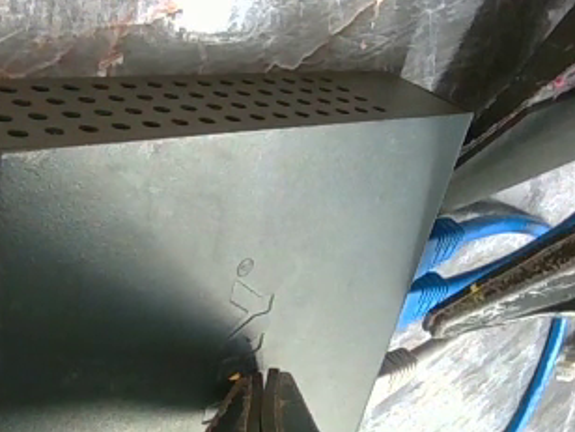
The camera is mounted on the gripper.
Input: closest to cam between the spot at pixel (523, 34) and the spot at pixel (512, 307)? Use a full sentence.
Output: Between the spot at pixel (523, 34) and the spot at pixel (512, 307), the one closer to the camera is the spot at pixel (512, 307).
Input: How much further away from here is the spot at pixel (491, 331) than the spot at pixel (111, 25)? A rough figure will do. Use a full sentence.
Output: The spot at pixel (491, 331) is farther from the camera than the spot at pixel (111, 25) by 169mm.
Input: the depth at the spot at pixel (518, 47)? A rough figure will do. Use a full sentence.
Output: Along the camera's viewing axis, the spot at pixel (518, 47) is 200mm out.
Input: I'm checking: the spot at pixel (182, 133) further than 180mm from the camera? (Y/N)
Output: N
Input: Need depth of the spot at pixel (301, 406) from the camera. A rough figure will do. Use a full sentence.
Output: In this image, the depth of the spot at pixel (301, 406) is roughly 124mm.
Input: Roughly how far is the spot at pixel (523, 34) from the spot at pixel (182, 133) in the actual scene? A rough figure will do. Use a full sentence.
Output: The straight-line distance between the spot at pixel (523, 34) and the spot at pixel (182, 133) is 126mm.
